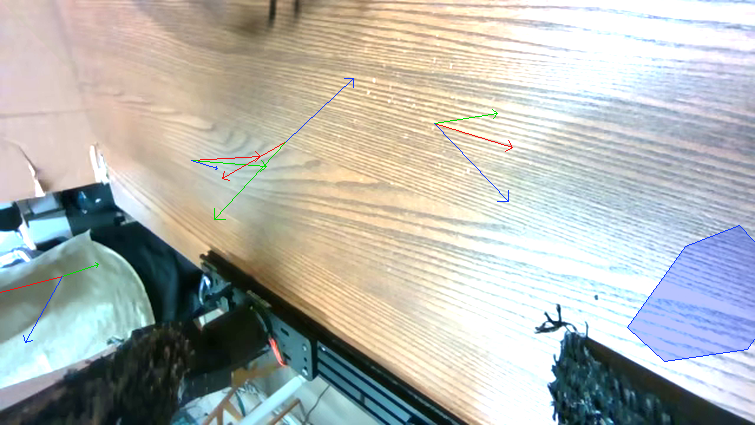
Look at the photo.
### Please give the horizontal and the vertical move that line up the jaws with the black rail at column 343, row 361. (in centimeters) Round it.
4 cm to the left, 25 cm down

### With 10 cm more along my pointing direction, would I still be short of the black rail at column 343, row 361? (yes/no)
yes

